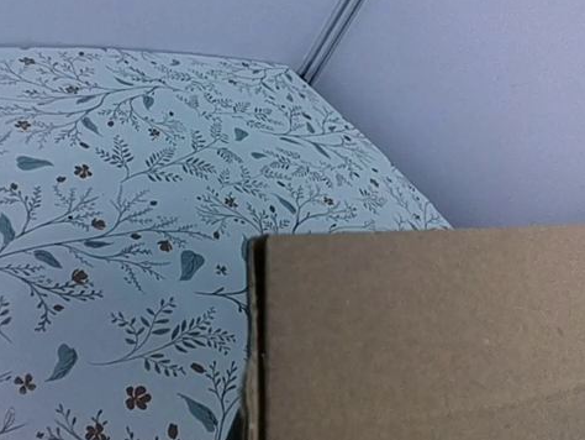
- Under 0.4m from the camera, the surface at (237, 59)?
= no
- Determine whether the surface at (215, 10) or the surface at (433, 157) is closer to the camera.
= surface at (215, 10)
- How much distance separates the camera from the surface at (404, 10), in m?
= 0.673
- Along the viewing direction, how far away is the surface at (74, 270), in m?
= 0.263
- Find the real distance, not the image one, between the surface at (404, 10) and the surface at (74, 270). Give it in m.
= 0.678
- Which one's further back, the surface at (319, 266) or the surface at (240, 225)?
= surface at (240, 225)
